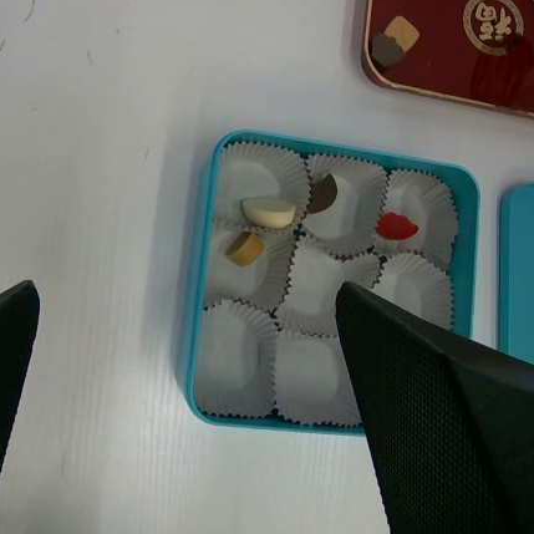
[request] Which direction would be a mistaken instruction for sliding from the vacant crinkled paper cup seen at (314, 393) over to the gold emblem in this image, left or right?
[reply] Left.
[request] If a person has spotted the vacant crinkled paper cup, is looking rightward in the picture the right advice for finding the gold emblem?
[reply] Yes.
